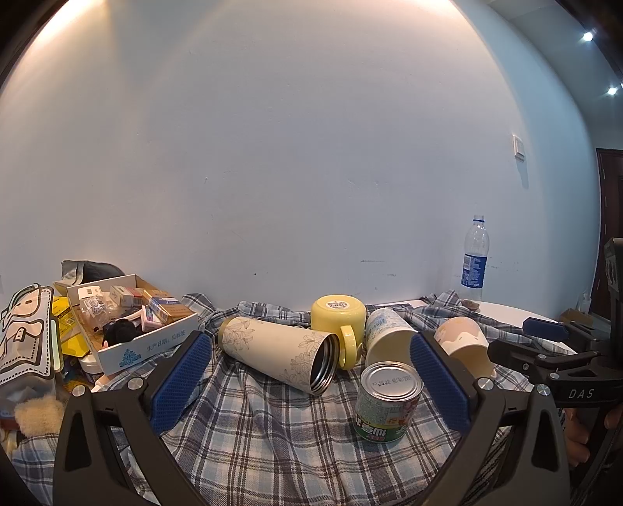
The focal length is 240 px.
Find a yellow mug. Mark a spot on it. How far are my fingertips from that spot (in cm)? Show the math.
Where the fingertips would meet: pixel (311, 324), depth ≈ 13.1 cm
Yellow mug: pixel (339, 323), depth ≈ 32.6 cm
Ahead = object depth − fingertip depth = 32.6 − 13.1 = 19.5 cm
Right of the fingertips ≈ 3.9 cm
Down from the fingertips ≈ 5.1 cm
Distance = √(ahead² + right² + down²) = √(19.5² + 3.9² + 5.1²) = 20.5 cm
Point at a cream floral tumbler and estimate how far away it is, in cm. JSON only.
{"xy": [278, 352], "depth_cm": 27.6}
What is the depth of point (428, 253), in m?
0.60
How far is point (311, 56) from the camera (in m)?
0.42
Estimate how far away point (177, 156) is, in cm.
41.7
